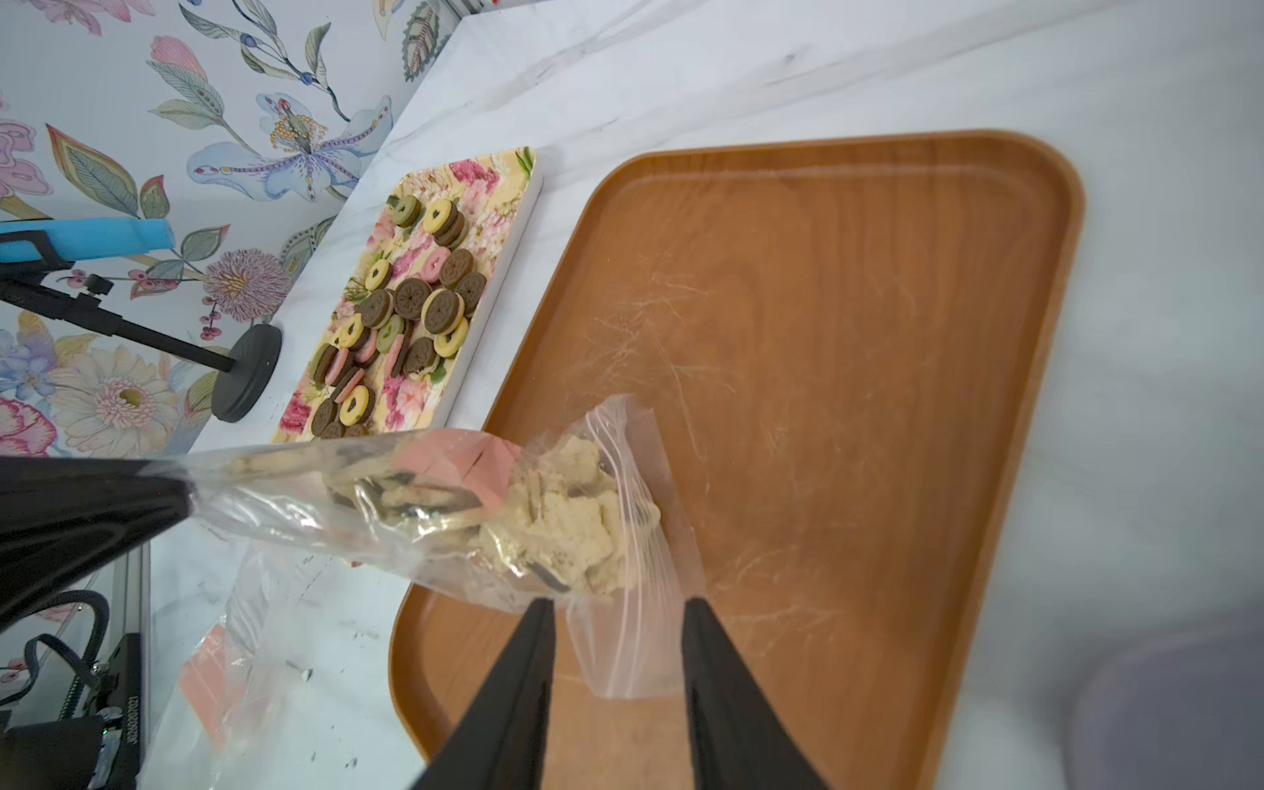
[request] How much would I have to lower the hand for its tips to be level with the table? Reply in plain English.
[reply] The drop is 8.7 cm.
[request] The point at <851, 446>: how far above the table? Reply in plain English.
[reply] It's 0.0 cm up.
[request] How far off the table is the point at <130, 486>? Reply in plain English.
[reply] It's 14.9 cm up.
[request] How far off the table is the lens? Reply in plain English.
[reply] It's 18.0 cm up.
